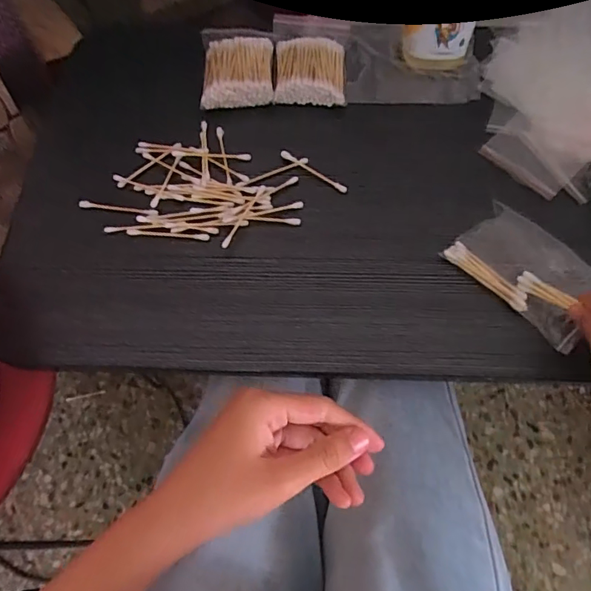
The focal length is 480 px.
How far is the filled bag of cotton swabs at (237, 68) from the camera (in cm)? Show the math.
Edges: (204, 75), (272, 75)
Real size ~ 6.8 cm
Size in pixels = 272 - 204 = 68 px
Distance from the camera = focal length * real size / size in pixels = 480 * 6.8 / 68 = 48.0 cm
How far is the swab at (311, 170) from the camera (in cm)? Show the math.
Edges: (281, 150), (347, 189)
Real size ~ 6.8 cm
Size in pixels = sqrt((347 - 281)**2 + (189 - 150)**2) = 77 px
Distance from the camera = focal length * real size / size in pixels = 480 * 6.8 / 77 = 42.4 cm
